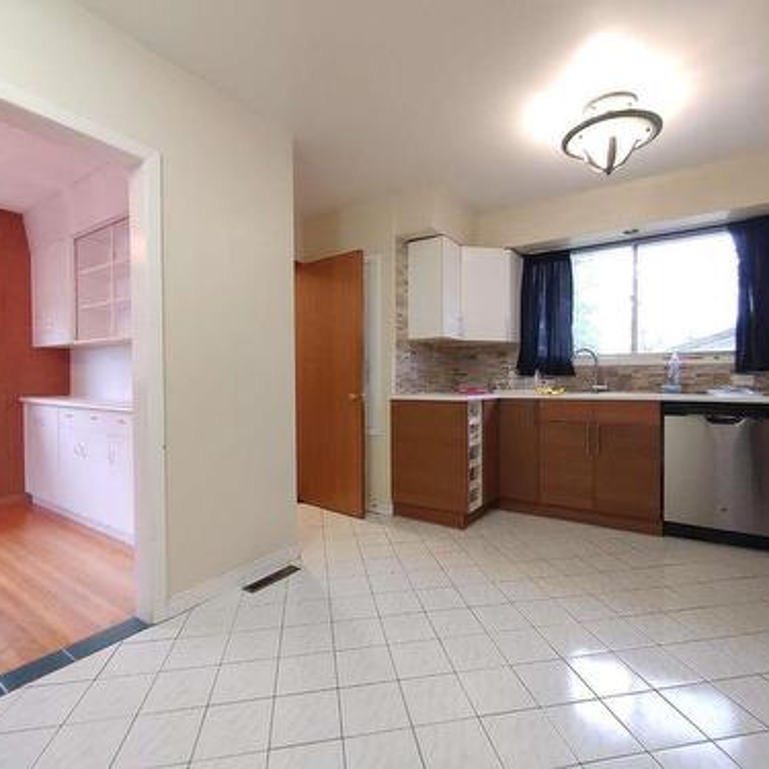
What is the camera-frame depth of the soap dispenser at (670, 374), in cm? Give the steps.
Edge pixels: (671, 352), (671, 392)
Real size across the line of sight ≈ 29.7 cm
Apparent size = 392 - 352 = 40 px
Focal length ≈ 440 px
Depth = focal length * real size / apparent size = 440 * 29.7 / 40 = 326.7 cm
